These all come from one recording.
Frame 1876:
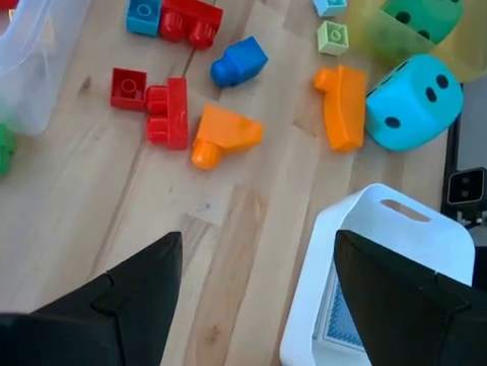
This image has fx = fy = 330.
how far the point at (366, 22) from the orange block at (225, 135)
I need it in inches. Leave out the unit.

10

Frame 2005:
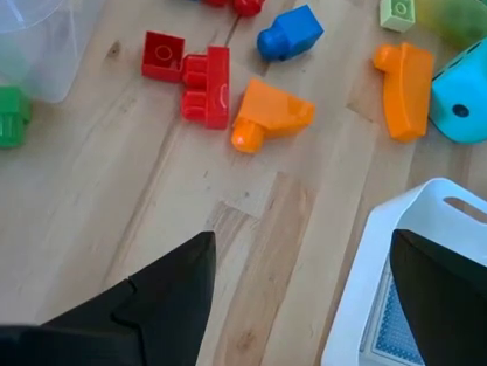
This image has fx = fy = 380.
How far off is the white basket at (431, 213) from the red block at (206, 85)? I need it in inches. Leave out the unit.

9

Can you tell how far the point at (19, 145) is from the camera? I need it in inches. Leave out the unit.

12

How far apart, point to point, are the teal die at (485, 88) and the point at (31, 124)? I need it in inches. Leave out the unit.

15

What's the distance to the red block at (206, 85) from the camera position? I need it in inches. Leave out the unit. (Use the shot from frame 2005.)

13

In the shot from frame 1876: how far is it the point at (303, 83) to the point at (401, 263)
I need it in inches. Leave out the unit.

14

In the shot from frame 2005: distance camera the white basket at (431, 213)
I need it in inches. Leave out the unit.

13

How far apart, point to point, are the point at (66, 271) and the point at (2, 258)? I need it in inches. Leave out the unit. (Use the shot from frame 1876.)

2

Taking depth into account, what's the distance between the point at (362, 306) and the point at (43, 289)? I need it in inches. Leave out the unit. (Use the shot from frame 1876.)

11

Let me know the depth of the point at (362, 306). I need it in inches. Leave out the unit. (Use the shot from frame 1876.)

3

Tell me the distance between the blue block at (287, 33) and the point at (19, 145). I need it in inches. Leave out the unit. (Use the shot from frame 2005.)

9

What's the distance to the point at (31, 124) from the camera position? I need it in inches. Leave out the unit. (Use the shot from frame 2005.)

12

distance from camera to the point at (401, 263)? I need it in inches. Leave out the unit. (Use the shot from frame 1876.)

3

